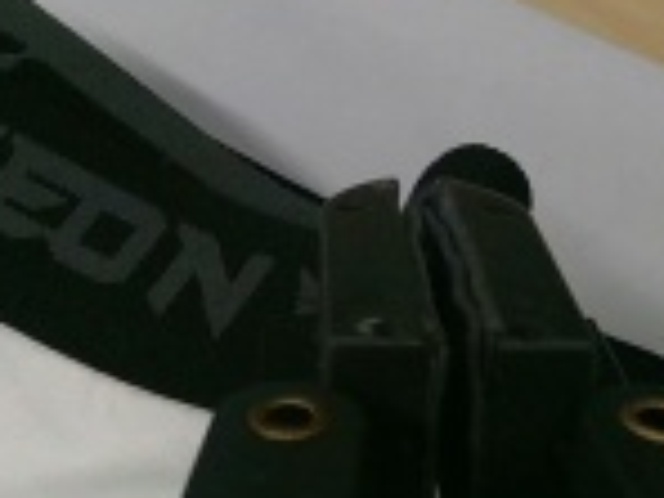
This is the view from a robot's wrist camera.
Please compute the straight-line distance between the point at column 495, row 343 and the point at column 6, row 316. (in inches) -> Around 4.2 inches, point to point.
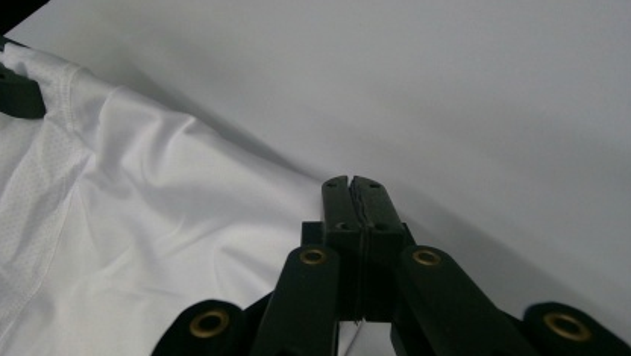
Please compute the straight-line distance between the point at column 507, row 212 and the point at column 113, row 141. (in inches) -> Around 7.0 inches, point to point.
